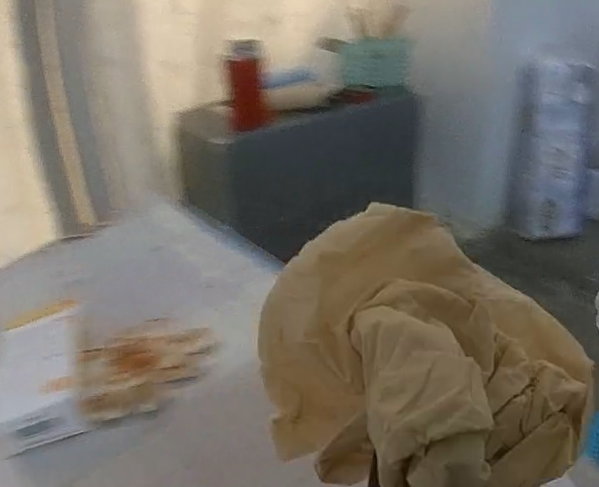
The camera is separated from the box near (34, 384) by 30.5 centimeters.
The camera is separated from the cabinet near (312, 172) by 118.1 centimeters.
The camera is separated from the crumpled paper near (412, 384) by 9.6 centimeters.
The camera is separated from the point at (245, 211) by 112.8 centimeters.
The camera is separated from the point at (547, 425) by 10.4 centimeters.
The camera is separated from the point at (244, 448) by 28.6 centimeters.
